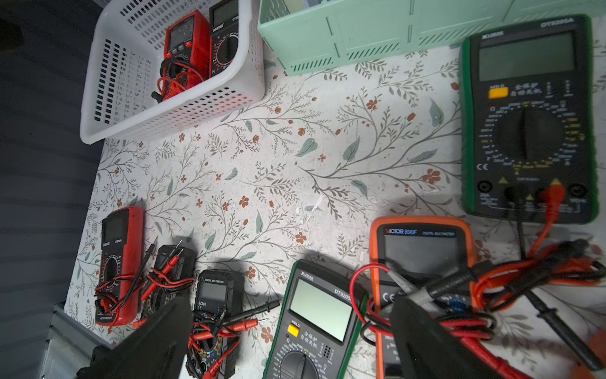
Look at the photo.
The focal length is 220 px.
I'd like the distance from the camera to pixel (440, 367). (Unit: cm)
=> 6.9 centimetres
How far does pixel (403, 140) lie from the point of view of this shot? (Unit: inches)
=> 10.4 inches
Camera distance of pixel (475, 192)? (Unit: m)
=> 0.208 metres
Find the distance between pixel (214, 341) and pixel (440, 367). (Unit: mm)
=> 284 millimetres
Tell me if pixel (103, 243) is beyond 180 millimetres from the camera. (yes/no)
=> yes
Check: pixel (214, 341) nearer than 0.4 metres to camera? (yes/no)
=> yes
